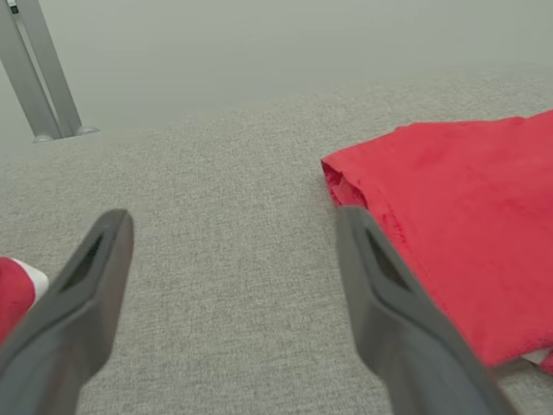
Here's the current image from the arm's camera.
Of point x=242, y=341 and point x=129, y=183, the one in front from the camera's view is point x=242, y=341.
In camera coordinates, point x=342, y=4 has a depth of 0.733m.
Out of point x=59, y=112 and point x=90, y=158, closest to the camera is point x=90, y=158.
